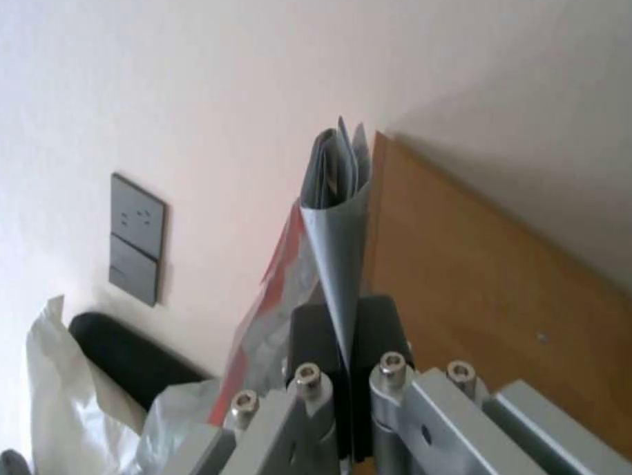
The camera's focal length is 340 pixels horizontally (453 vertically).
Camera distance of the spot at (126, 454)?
approx. 54.3cm
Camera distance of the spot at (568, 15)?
approx. 30.5cm
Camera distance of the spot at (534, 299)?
approx. 29.7cm
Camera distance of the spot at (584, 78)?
approx. 32.3cm
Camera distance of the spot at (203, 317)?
approx. 59.2cm
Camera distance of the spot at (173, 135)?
approx. 45.6cm
